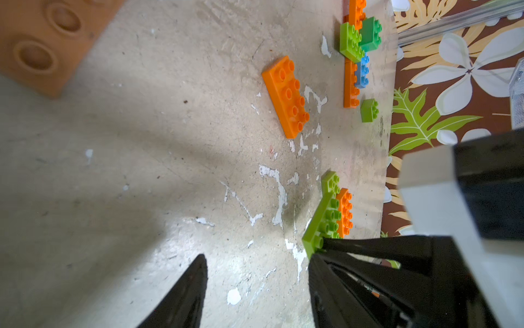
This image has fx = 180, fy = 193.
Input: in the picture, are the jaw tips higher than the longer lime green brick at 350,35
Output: nope
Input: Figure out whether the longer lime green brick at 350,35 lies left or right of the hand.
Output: right
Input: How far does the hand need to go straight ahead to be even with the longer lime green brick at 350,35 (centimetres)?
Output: 22.6 centimetres
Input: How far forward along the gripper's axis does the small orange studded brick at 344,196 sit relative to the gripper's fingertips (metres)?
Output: 0.156 metres
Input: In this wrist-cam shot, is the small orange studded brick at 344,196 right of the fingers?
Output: yep
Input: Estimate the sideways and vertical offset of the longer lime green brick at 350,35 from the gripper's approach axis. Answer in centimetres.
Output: right 12.1 centimetres / up 11.7 centimetres
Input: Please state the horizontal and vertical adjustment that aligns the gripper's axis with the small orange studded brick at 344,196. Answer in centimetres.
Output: right 12.5 centimetres / down 7.6 centimetres
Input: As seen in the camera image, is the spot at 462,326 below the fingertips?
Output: yep
